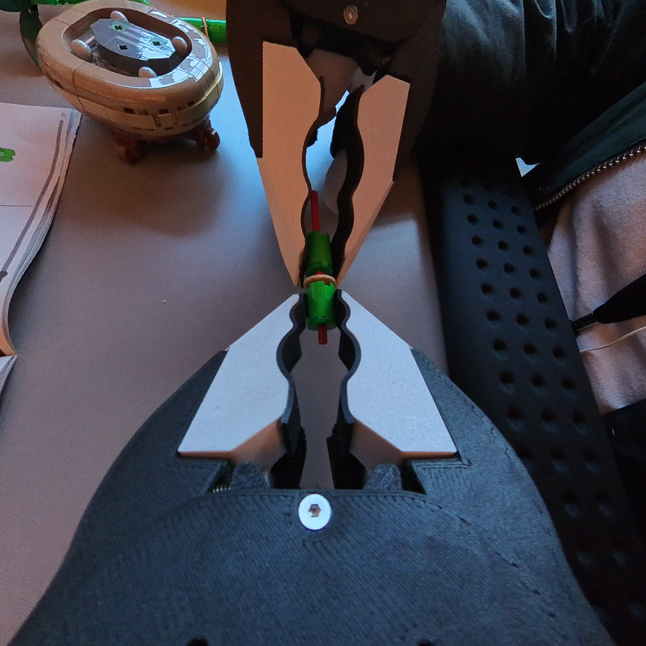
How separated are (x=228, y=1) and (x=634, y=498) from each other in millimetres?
330

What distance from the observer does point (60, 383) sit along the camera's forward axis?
14.2 centimetres

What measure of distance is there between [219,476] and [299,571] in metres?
0.03

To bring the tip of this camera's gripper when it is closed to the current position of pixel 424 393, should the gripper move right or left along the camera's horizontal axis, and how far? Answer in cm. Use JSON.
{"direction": "right", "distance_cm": 3.0}

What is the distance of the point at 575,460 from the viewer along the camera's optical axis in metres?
0.16

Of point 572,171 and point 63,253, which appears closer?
point 63,253

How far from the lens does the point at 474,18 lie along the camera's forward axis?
0.638ft

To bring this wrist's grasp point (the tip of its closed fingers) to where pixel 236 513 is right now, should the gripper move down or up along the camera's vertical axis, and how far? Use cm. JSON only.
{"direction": "down", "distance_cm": 5.0}

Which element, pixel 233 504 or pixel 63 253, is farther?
pixel 63 253

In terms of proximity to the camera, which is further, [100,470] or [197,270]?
[197,270]

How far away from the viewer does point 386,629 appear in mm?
38

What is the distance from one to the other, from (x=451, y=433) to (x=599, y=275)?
22.9 centimetres

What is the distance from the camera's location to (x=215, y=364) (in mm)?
90

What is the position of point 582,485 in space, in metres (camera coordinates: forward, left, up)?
(0.156, -0.150, -0.094)

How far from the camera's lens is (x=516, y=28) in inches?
7.92

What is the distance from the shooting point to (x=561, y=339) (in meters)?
0.19

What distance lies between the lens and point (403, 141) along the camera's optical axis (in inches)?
5.31

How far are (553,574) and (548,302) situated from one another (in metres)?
0.21

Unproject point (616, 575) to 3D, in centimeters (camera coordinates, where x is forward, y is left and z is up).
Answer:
(14.2, -15.4, -13.2)

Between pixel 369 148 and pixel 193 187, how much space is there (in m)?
0.14

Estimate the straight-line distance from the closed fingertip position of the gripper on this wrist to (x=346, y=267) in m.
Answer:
0.02

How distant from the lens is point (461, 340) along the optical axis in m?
0.19

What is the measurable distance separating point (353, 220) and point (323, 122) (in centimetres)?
8.2

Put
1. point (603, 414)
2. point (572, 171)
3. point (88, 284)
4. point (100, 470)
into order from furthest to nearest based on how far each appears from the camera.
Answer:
point (572, 171), point (603, 414), point (88, 284), point (100, 470)

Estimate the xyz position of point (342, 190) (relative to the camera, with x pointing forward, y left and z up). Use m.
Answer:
(0.148, -0.011, 0.072)

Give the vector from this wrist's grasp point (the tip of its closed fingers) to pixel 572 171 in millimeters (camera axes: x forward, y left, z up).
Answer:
(70, -206, 111)

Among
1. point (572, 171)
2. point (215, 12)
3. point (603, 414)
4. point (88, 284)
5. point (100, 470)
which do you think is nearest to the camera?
point (100, 470)
